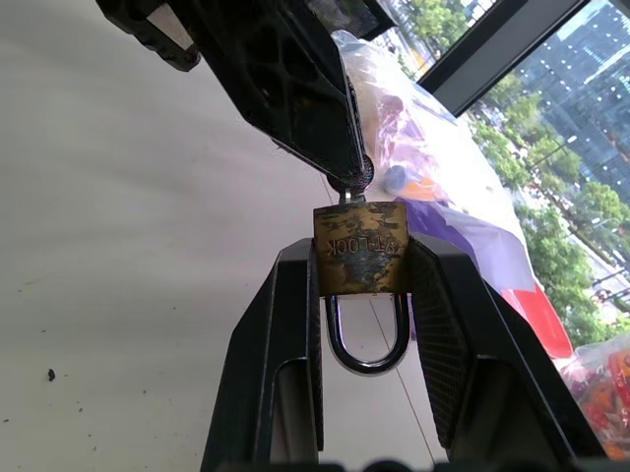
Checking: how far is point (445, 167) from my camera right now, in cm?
Roughly 45.7 cm from the viewpoint.
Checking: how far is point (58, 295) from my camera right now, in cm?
Roughly 17.5 cm from the viewpoint.
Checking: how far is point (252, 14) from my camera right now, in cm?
Roughly 8.9 cm from the viewpoint.
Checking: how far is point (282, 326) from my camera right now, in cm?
Roughly 6.6 cm from the viewpoint.
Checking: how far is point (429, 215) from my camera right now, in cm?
Roughly 31.1 cm from the viewpoint.
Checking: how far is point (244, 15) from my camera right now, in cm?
Roughly 9.0 cm from the viewpoint.
